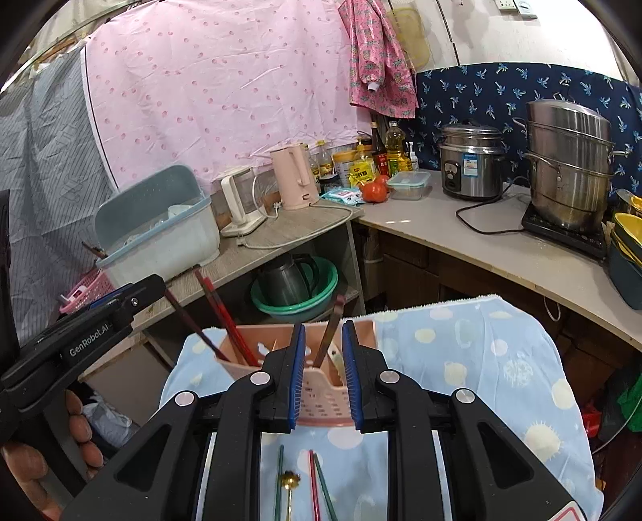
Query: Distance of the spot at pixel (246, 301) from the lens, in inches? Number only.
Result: 41
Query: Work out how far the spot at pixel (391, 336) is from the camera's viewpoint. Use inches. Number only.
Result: 15
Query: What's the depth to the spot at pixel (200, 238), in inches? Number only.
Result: 25
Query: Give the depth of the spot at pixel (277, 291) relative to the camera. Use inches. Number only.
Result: 35
